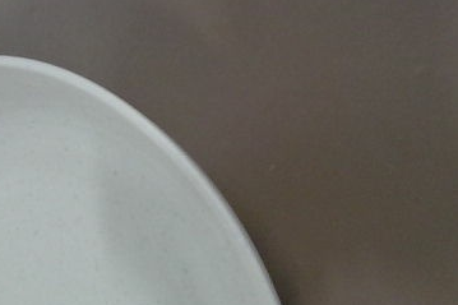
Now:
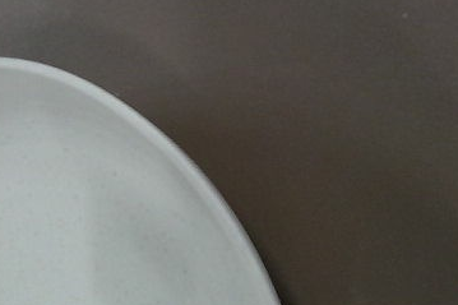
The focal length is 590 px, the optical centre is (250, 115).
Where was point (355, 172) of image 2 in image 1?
hidden
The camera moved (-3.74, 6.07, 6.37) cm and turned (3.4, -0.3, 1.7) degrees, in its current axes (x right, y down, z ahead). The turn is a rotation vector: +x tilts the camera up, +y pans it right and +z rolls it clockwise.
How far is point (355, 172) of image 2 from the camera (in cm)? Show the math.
Match in image 1: hidden, so can't triangulate
Estimated depth ~ 16.6 cm
